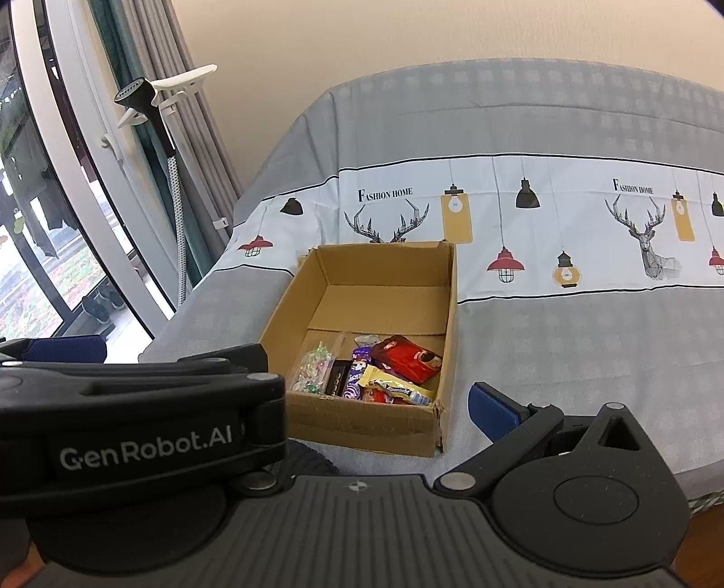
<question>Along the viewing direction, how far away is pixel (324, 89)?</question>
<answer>Somewhere near 34.0 in.</answer>
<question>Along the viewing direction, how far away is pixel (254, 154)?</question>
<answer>Somewhere near 42.4 in.</answer>
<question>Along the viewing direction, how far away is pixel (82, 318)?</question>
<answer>Somewhere near 62.1 in.</answer>
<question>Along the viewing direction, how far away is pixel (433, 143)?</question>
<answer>Somewhere near 27.2 in.</answer>
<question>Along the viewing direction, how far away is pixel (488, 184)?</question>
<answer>Somewhere near 26.2 in.</answer>
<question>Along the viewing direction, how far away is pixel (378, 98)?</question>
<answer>Somewhere near 28.4 in.</answer>
